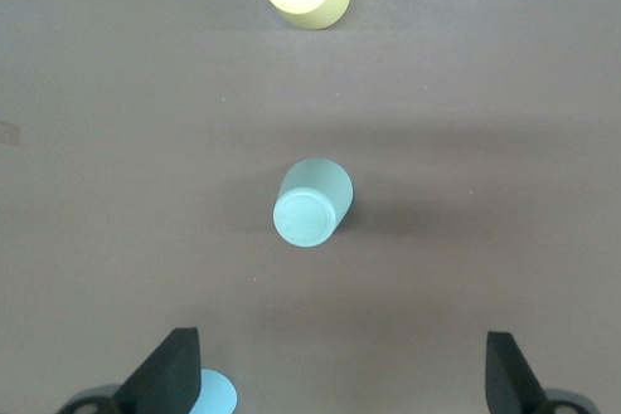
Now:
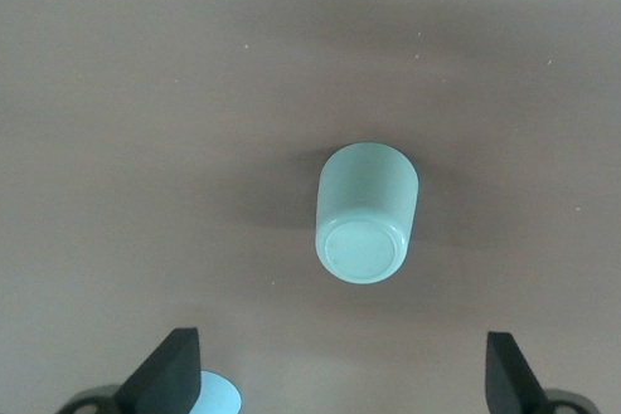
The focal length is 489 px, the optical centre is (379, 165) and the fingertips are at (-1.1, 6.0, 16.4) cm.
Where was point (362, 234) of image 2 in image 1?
[303, 207]
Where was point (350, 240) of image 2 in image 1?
[295, 213]
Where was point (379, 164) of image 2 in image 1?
[316, 165]
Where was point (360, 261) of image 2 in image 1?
[305, 227]
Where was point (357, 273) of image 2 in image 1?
[304, 237]
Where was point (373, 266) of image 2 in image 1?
[314, 230]
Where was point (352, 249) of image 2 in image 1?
[297, 219]
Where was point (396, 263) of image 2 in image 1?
[329, 228]
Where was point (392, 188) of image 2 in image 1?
[325, 177]
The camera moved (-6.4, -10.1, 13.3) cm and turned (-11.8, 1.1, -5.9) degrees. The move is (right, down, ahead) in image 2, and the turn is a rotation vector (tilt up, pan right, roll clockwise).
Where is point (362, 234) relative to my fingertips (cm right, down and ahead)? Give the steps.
In image 1: (303, 207)
Lens distortion: small
With the camera's turn undone = (303, 207) rotated by (11.8, -1.1, 5.9) degrees = (294, 97)
Parallax in y = 97 − 234 = -137 px
Pixels from centre = 97 − 165 = -68 px
Depth = (focal length × move down − pixels from centre × move ahead) / parallax = (489 × (-10.1) − (-68) × 13.3) / (-137) = (-4938.9 − (-904.4)) / (-137) = -4034.5 / (-137) = 29.4 cm
Right of the camera = (x − centre x) × depth / focal length = (362 − 379) × 29.4 / 489 = -1.0 cm
Down from the camera = (y − centre y) × depth / focal length = (234 − 165) × 29.4 / 489 = 4.1 cm
From the fingertips = (right, down, depth) − fingertips = (-1.0, 4.1, 29.4) − (-1.1, 6.0, 16.4) = (0.1, -1.9, 13.0) cm
Would closing now pinch that exact spot? no
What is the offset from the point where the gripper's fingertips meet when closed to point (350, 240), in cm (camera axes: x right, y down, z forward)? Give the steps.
In image 1: (295, 213)
Lens distortion: small
With the camera's turn undone = (295, 213) rotated by (11.8, -1.1, 5.9) degrees = (286, 103)
Parallax in y = 103 − 240 = -137 px
Pixels from centre = 103 − 165 = -62 px
Depth = (focal length × move down − pixels from centre × move ahead) / parallax = (489 × (-10.1) − (-62) × 13.3) / (-137) = (-4938.9 − (-824.6)) / (-137) = -4114.3 / (-137) = 30.0 cm
Right of the camera = (x − centre x) × depth / focal length = (350 − 379) × 30.0 / 489 = -1.8 cm
Down from the camera = (y − centre y) × depth / focal length = (240 − 165) × 30.0 / 489 = 4.6 cm
From the fingertips = (right, down, depth) − fingertips = (-1.8, 4.6, 30.0) − (-1.1, 6.0, 16.4) = (-0.7, -1.4, 13.6) cm
Would closing now pinch that exact spot? no
